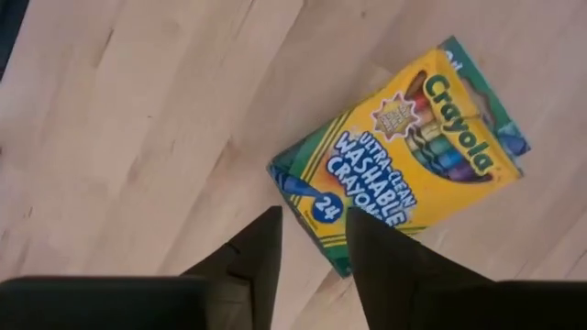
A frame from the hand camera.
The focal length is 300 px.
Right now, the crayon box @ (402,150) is 6.0 centimetres from the gripper tips.
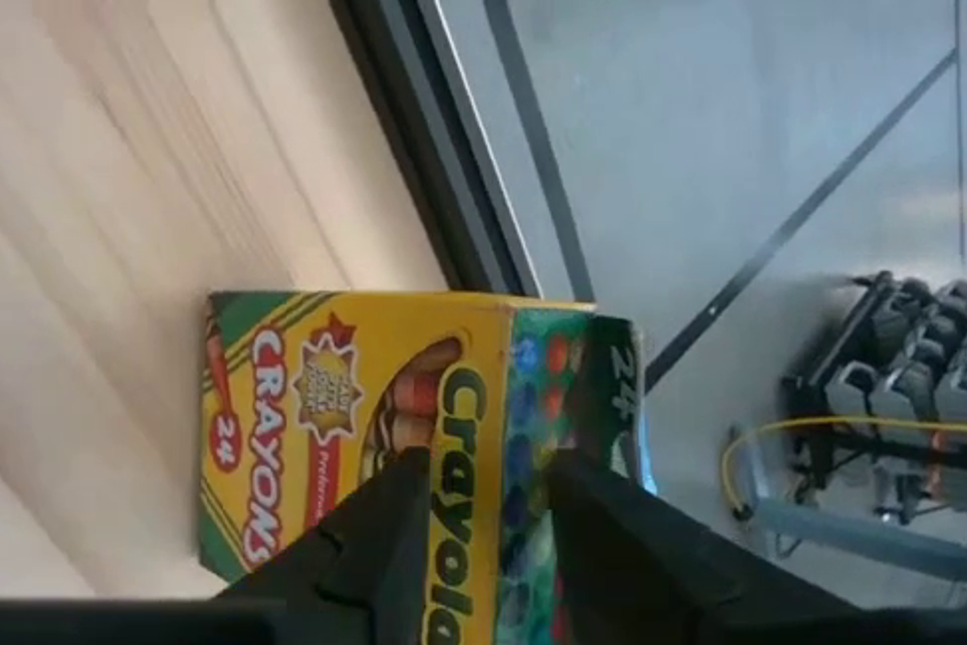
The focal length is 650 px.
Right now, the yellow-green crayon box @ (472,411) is 1.6 centimetres from the gripper tips.
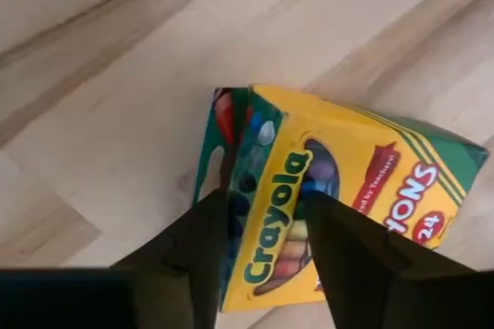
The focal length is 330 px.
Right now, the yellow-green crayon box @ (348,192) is 2.6 centimetres from the gripper tips.
